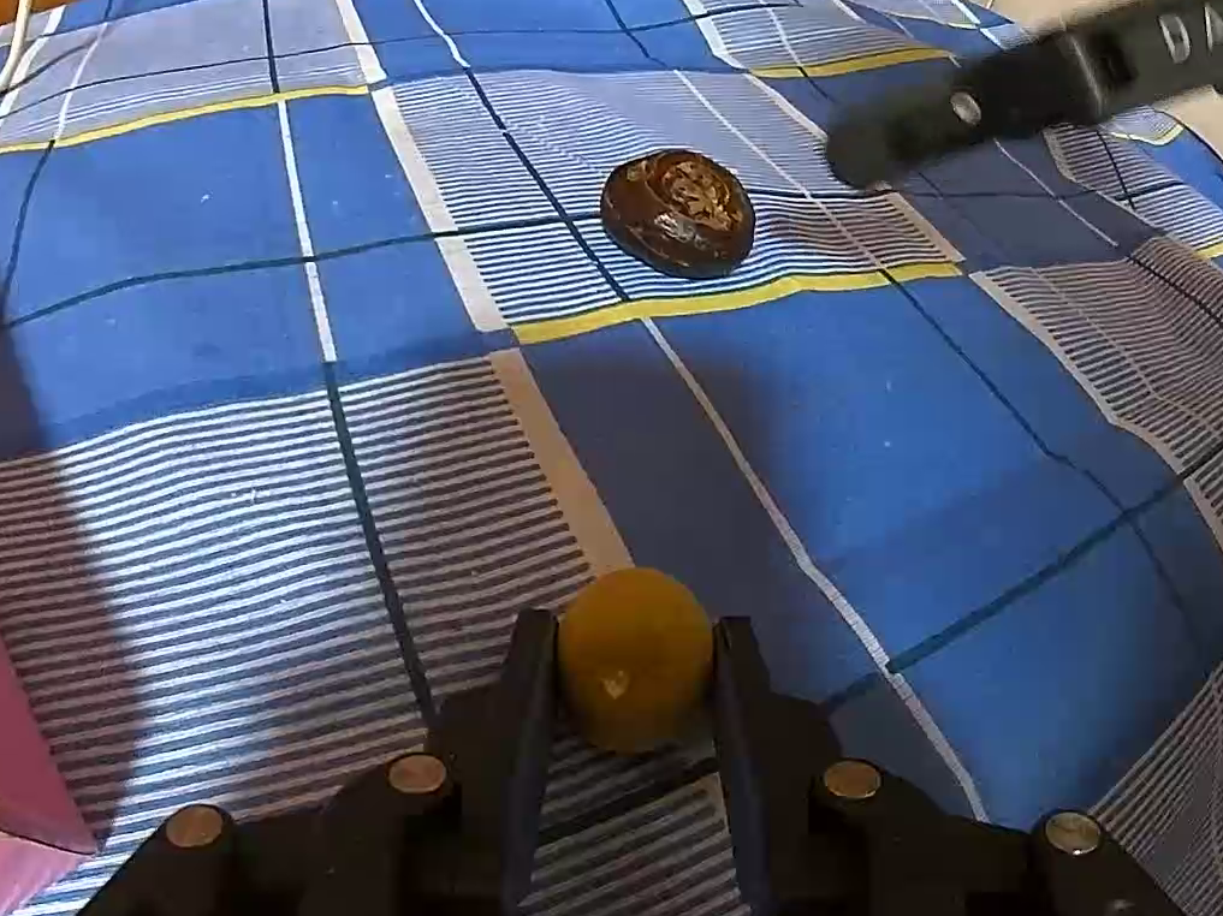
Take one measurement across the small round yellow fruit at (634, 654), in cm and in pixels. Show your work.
Physical span: about 2.9 cm
Edge pixels: (634, 567), (634, 751)
Span in pixels = 751 - 567 = 184 px
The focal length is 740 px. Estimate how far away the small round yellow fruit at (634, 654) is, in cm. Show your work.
Depth = focal length * physical span / span in pixels = 740 * 2.9 / 184 = 11.7 cm
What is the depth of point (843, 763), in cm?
8.0
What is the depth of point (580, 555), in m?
0.139
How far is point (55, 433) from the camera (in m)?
0.131
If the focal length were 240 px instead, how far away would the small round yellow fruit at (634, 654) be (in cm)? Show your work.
Depth = focal length * physical span / span in pixels = 240 * 2.9 / 184 = 3.8 cm
